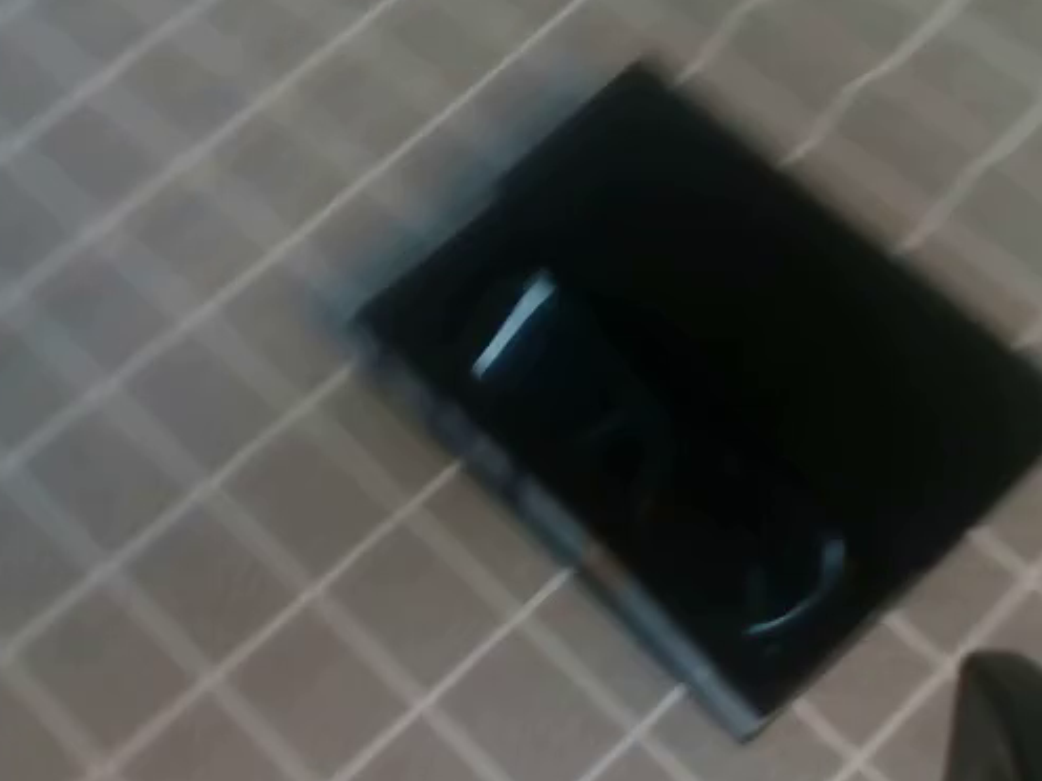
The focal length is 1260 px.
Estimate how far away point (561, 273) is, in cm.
37.2
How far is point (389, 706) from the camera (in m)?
0.363
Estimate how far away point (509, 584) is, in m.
0.376
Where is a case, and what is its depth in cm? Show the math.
Location: (721, 387)
Edges: (534, 531), (844, 215)
Size in the image = sqrt((844 - 534)^2 + (531 - 215)^2) = 443 px
Real size ≈ 13.1 cm
Depth = focal length * real size / size in the image = 1260 * 13.1 / 443 = 37.3 cm
